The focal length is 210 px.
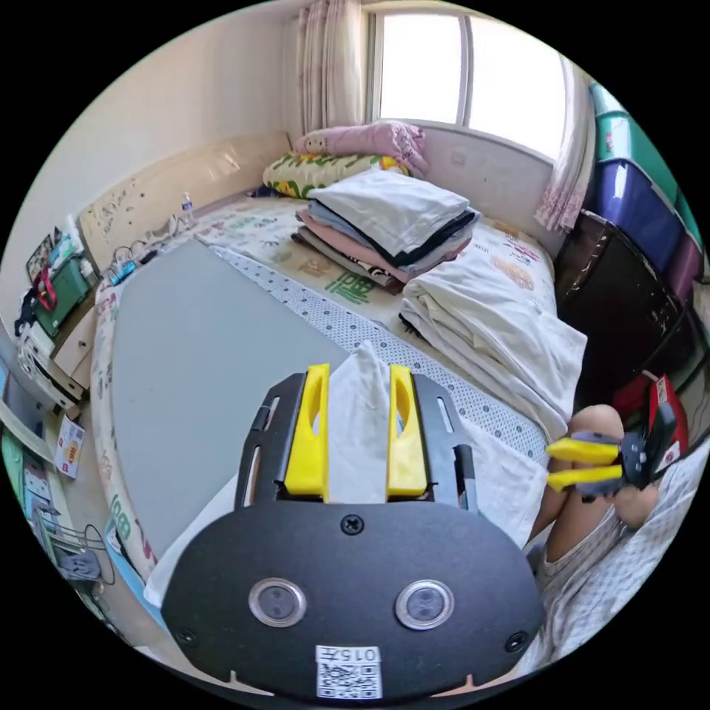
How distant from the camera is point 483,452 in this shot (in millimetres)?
227

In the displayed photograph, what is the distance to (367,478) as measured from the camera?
0.214 meters

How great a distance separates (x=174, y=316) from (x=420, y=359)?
58.0 centimetres

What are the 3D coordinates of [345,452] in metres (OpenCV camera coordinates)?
(-0.014, 0.107, 0.232)

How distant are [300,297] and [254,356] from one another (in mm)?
167

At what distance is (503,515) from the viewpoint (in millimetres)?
174

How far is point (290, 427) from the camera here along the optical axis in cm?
7.9

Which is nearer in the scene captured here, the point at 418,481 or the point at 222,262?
the point at 418,481

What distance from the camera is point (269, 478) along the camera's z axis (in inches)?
2.37

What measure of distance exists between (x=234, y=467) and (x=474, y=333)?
1.320ft

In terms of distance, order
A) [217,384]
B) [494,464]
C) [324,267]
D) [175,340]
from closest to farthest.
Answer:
[494,464]
[217,384]
[175,340]
[324,267]

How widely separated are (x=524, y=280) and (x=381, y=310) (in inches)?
21.89

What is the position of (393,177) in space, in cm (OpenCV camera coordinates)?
(10.9, -54.1, 46.1)

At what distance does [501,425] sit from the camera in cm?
25.3

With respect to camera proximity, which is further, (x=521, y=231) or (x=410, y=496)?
(x=521, y=231)

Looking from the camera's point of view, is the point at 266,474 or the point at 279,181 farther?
the point at 279,181

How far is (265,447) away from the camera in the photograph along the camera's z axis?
0.070 m

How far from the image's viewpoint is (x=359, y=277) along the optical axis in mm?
475

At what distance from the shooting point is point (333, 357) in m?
0.323

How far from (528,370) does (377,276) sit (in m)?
0.344

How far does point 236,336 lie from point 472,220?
60.6cm

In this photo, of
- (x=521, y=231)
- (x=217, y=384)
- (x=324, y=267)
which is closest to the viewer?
(x=217, y=384)

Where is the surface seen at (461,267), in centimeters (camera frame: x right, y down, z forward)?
(20.5, -18.4, 35.3)
